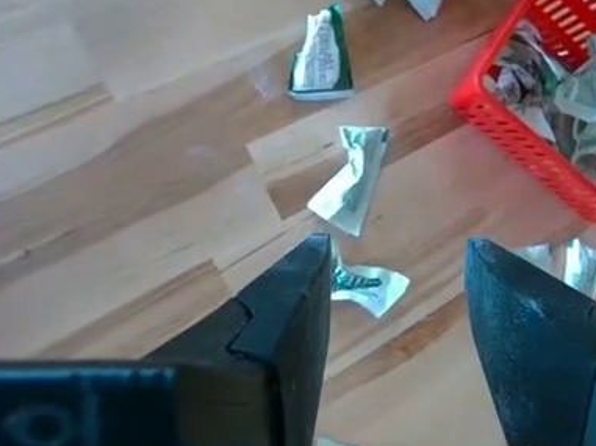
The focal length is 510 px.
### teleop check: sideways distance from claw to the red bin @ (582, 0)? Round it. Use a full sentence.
Taken left-right from the claw, the red bin is located 12 cm to the right.

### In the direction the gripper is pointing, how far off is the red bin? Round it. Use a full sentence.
The red bin lies ahead of the gripper tips, along the gripper axis, by 21 cm.

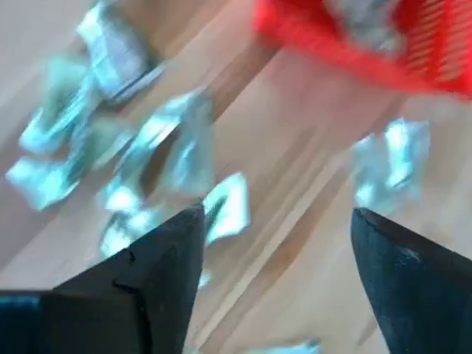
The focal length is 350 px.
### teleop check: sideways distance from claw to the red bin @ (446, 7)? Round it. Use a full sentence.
Taken left-right from the claw, the red bin is located 13 cm to the right.

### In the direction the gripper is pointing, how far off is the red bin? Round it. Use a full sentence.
The red bin lies ahead of the gripper tips, along the gripper axis, by 17 cm.

